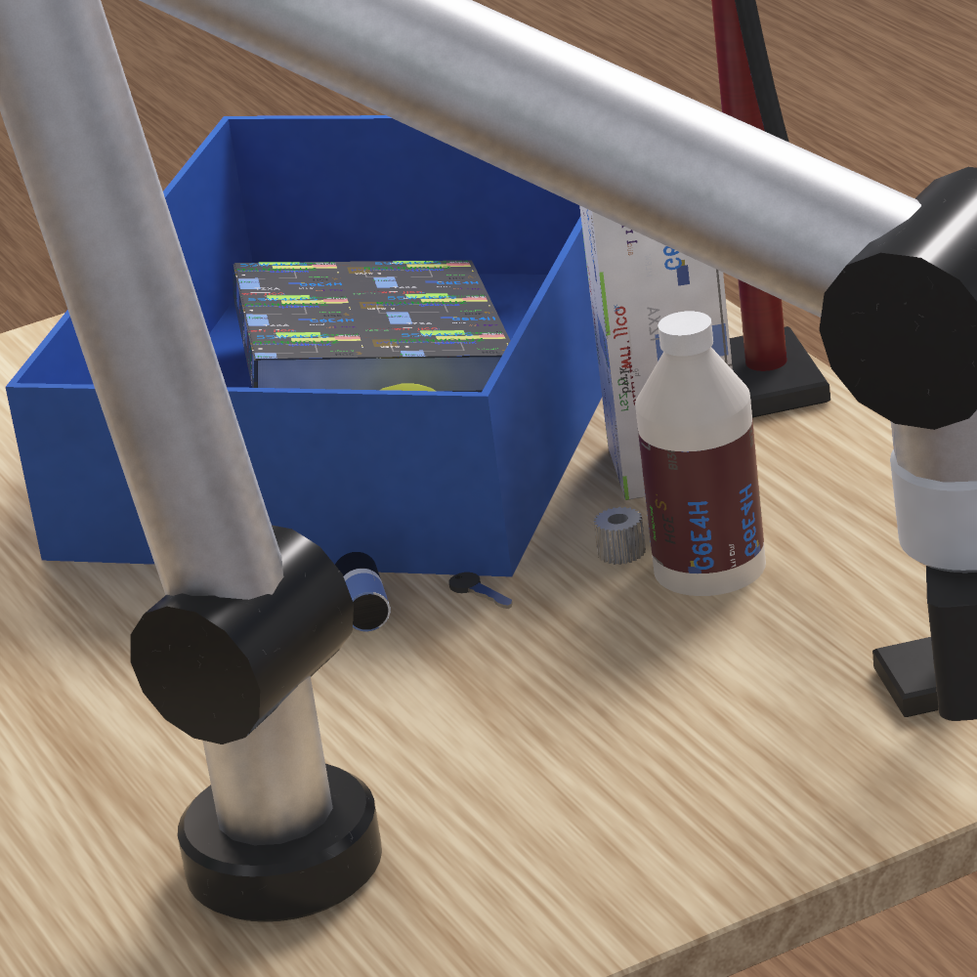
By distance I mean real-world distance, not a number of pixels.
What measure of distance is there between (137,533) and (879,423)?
46.2 cm

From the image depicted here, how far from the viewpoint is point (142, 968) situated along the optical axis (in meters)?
1.74

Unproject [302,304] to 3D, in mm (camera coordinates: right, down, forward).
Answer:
(-120, -118, 2228)

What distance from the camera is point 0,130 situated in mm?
5122

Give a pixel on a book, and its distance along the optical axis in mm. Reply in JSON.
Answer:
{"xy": [367, 324], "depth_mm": 2184}

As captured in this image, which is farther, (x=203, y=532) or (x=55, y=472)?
(x=55, y=472)

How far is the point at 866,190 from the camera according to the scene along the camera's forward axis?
1410 mm

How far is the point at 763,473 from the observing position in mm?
2106

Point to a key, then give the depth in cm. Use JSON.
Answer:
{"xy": [477, 588], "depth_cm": 202.0}

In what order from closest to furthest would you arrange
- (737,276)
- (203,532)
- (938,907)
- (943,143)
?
(737,276) < (203,532) < (938,907) < (943,143)

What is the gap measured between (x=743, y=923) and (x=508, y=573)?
14.91 inches

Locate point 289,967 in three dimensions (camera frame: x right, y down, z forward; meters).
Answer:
(-0.099, 0.238, 1.722)

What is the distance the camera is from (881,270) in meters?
1.37

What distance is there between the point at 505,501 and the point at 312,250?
46.2 centimetres

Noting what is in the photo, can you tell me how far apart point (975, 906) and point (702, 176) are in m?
1.86

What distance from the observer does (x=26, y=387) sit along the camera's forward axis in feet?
6.75

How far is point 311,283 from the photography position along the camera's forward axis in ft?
7.47

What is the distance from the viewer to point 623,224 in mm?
1455

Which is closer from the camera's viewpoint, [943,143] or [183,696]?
[183,696]
